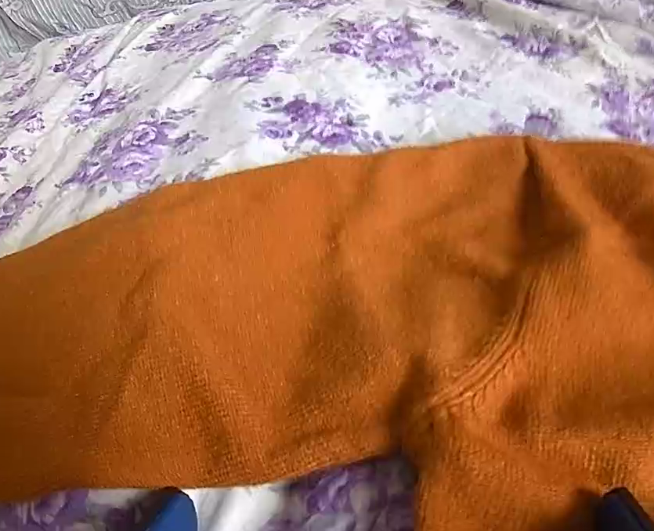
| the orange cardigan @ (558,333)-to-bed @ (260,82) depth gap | 0.122 metres |
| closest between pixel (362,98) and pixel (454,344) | Pixel (454,344) |
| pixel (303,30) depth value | 0.286 metres |
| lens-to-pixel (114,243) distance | 0.150 metres |
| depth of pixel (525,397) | 0.107 metres |
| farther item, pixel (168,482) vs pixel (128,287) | Pixel (128,287) |
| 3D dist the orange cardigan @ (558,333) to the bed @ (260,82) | 0.194 metres |
